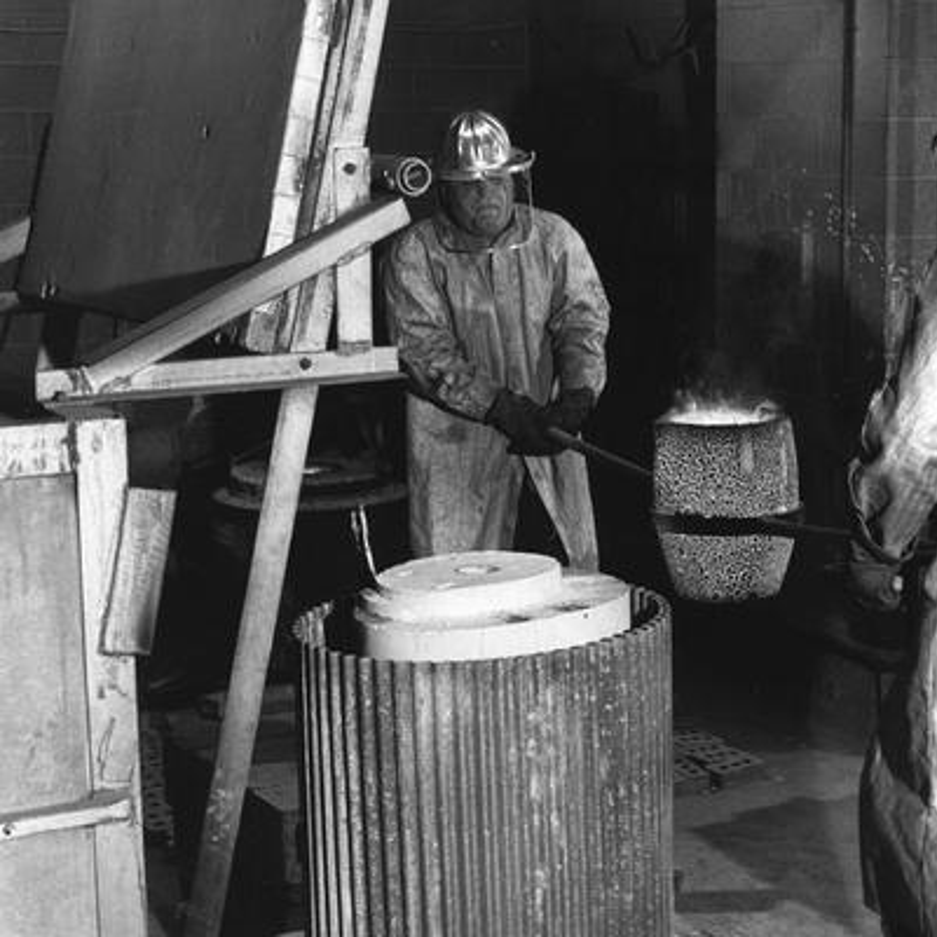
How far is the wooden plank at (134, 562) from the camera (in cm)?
341.0
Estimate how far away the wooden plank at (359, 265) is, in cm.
372.5
